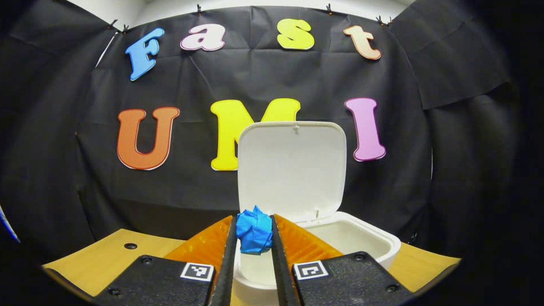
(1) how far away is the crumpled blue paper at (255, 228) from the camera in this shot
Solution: The depth is 12.7 cm.
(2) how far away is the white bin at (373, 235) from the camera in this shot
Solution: The depth is 21.0 cm.
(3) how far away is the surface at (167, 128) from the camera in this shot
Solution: The depth is 63.8 cm.
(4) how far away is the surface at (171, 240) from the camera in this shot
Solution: The depth is 58.7 cm.
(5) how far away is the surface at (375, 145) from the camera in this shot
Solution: The depth is 71.1 cm.
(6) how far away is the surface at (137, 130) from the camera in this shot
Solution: The depth is 61.3 cm.
